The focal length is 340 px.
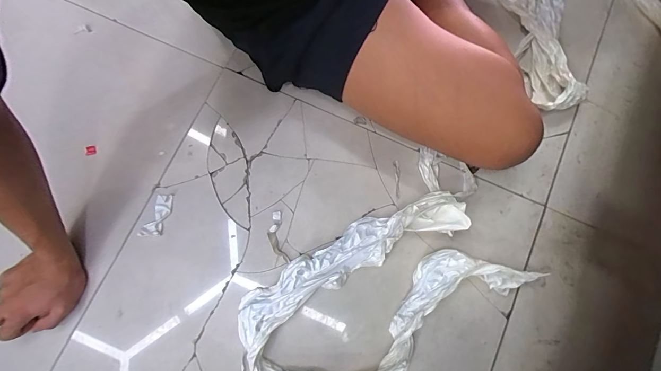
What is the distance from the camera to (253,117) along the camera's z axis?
1.948 feet

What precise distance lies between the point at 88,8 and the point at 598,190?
0.967 meters

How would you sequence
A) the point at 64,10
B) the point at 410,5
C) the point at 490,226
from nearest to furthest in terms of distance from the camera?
the point at 410,5, the point at 490,226, the point at 64,10

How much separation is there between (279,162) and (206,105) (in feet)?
0.552

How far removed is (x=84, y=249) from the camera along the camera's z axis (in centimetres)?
53.9

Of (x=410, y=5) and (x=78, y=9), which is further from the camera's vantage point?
(x=78, y=9)

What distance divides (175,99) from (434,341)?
0.596 metres

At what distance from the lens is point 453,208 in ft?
1.771

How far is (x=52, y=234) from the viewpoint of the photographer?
1.532ft

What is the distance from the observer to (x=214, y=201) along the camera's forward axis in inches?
22.12

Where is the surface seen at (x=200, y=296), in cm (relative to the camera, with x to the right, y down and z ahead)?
(-20.0, 17.1, 52.2)

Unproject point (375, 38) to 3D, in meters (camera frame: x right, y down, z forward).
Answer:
(0.062, -0.200, 0.461)

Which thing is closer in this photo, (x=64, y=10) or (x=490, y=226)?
(x=490, y=226)

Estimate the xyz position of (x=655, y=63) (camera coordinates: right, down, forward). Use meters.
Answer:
(0.604, -0.227, 0.629)

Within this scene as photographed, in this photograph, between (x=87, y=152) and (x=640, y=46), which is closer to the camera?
(x=87, y=152)

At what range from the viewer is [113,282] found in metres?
0.546

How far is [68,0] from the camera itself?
0.627 metres

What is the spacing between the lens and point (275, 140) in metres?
0.586

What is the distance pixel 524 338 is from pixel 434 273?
0.177 m

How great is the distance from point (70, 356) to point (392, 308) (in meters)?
0.523

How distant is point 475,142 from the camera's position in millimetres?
457

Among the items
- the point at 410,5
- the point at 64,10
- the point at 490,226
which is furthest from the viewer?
the point at 64,10

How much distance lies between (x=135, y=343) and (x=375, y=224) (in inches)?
16.17
